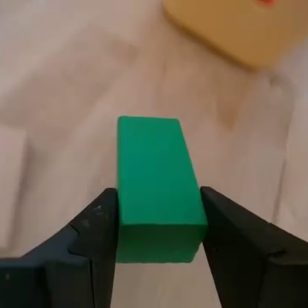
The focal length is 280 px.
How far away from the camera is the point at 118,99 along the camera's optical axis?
187mm

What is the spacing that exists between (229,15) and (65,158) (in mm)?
165

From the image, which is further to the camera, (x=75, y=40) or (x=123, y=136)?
(x=75, y=40)

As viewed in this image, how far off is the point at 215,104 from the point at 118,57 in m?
0.083

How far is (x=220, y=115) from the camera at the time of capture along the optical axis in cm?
21.6

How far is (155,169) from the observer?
0.104 m

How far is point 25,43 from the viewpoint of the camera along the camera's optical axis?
0.592 ft

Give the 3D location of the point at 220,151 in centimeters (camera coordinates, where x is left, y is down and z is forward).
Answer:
(-4.6, -0.1, 19.8)

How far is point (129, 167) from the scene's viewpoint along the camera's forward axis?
10.3 cm

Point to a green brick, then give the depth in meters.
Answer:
(156, 199), 0.094 meters

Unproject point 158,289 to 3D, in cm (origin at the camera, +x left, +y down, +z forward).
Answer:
(-0.2, 6.8, 13.9)

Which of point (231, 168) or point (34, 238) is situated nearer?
point (34, 238)

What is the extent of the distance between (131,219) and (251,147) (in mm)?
151

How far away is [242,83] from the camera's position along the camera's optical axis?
245 mm

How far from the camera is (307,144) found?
237 mm

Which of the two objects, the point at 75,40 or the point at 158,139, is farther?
the point at 75,40

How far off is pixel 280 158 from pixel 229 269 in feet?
0.528

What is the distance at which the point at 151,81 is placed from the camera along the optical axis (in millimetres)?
207
